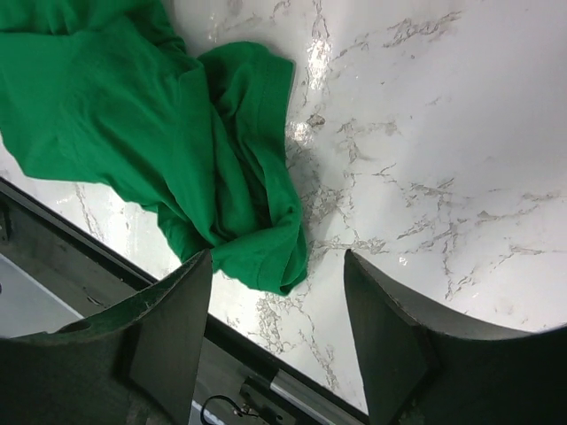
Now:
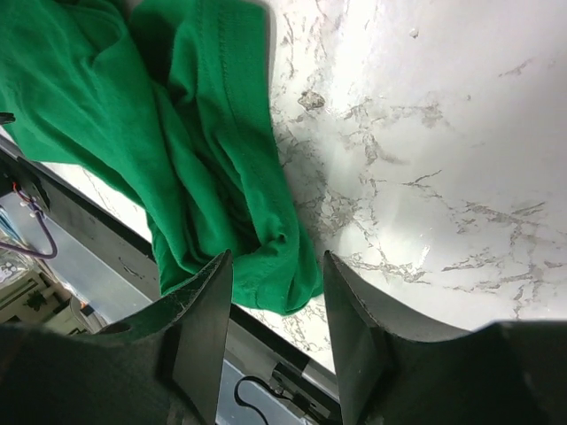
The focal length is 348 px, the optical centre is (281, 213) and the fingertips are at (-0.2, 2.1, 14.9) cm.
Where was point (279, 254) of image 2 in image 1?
[292, 224]
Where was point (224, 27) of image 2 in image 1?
[270, 69]
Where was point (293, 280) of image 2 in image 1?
[292, 252]
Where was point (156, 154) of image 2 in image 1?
[207, 144]
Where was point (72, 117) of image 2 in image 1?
[135, 120]
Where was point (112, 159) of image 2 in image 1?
[163, 152]
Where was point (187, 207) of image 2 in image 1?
[217, 191]
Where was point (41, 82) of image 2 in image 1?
[113, 93]
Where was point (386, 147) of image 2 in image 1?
[363, 150]
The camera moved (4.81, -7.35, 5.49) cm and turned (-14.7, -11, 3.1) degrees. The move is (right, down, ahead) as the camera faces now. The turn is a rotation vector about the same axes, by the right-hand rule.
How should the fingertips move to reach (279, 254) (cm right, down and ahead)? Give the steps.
In image 1: (292, 224)
Lens distortion: small
Corrected for the turn = (292, 224) rotated by (14.7, 11, -3.1) degrees = (360, 130)
Shift in y = 130 - 254 = -124 px
Pixels from centre = 130 - 213 = -83 px
Depth = (focal length × move down - pixels from centre × move ahead) / shift = (348 × (-7.35) - (-83) × 5.49) / (-124) = (-2557.8 - (-455.67)) / (-124) = -2102.13 / (-124) = 17.0 cm
Right of the camera = (x - centre x) × depth / focal length = (279 - 281) × 17.0 / 348 = -0.1 cm
Down from the camera = (y - centre y) × depth / focal length = (254 - 213) × 17.0 / 348 = 2.0 cm
Offset = (right, down, depth) - fingertips = (-0.1, 2.0, 17.0) - (-0.2, 2.1, 14.9) = (0.1, -0.1, 2.1) cm
If I closed now, would that point be between the fingertips? maybe
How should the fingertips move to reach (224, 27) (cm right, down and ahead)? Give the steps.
In image 1: (270, 69)
Lens distortion: small
Corrected for the turn = (270, 69) rotated by (14.7, 11, -3.1) degrees = (329, -55)
Shift in x = 329 - 224 = 105 px
Pixels from centre = 329 - 281 = 48 px
Depth = (focal length × move right - pixels from centre × move ahead) / shift = (348 × 4.81 - 48 × 5.49) / 105 = (1673.88 - 263.52) / 105 = 1410.36 / 105 = 13.4 cm
Right of the camera = (x - centre x) × depth / focal length = (224 - 281) × 13.4 / 348 = -2.2 cm
Down from the camera = (y - centre y) × depth / focal length = (27 - 213) × 13.4 / 348 = -7.2 cm
Offset = (right, down, depth) - fingertips = (-2.2, -7.2, 13.4) - (-0.2, 2.1, 14.9) = (-2.0, -9.3, -1.5) cm
If I closed now, would that point be between the fingertips? no
